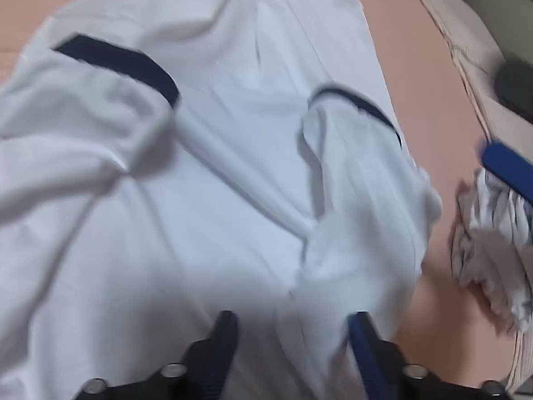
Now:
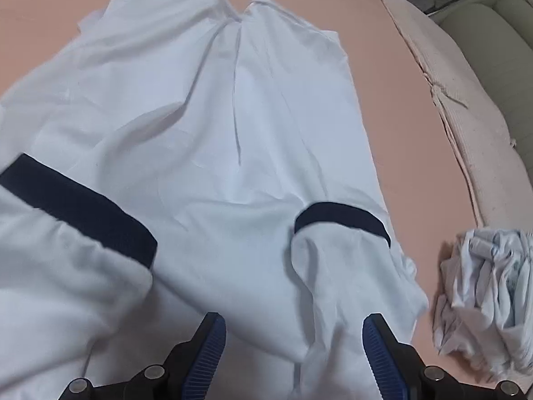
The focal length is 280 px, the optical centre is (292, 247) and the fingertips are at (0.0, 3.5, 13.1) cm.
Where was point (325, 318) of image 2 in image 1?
[334, 175]
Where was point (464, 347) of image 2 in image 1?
[483, 276]
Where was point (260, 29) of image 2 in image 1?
out of view
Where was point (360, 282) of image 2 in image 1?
[370, 162]
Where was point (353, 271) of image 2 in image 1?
[363, 150]
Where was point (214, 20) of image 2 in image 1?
out of view
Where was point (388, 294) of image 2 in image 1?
[399, 181]
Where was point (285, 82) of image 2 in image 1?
[302, 17]
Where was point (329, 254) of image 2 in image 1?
[337, 119]
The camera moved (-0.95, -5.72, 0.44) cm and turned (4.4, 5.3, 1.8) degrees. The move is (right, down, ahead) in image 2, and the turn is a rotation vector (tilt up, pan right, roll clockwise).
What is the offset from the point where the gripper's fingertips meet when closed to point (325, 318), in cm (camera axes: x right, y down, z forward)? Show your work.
In image 1: (334, 175)
Lens distortion: small
With the camera's turn undone = (334, 175) rotated by (-4.4, -5.3, -1.8) degrees = (305, 197)
Parallax in y = 197 - 318 = -121 px
Pixels from centre = 197 - 247 = -50 px
Depth = (focal length × move down - pixels from centre × move ahead) / parallax = (280 × (-5.72) - (-50) × 0.44) / (-121) = (-1601.6 - (-22)) / (-121) = -1579.6 / (-121) = 13.1 cm
Right of the camera = (x - centre x) × depth / focal length = (325 - 292) × 13.1 / 280 = 1.5 cm
Down from the camera = (y - centre y) × depth / focal length = (318 - 247) × 13.1 / 280 = 3.3 cm
From the fingertips = (right, down, depth) - fingertips = (1.5, 3.3, 13.1) - (0.0, 3.5, 13.1) = (1.5, -0.2, 0.0) cm
If I closed now, would that point be between the fingertips? yes
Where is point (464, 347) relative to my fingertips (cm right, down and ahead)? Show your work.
In image 1: (483, 276)
Lens distortion: too large to triangulate
Estimated depth ≈ 21.6 cm
Right of the camera ≈ 16.3 cm
Down from the camera ≈ 9.5 cm
From the fingertips = (right, down, depth) - fingertips = (16.3, 9.5, 21.6) - (0.0, 3.5, 13.1) = (16.3, 6.0, 8.5) cm
If I closed now, would that point be between the fingertips? no
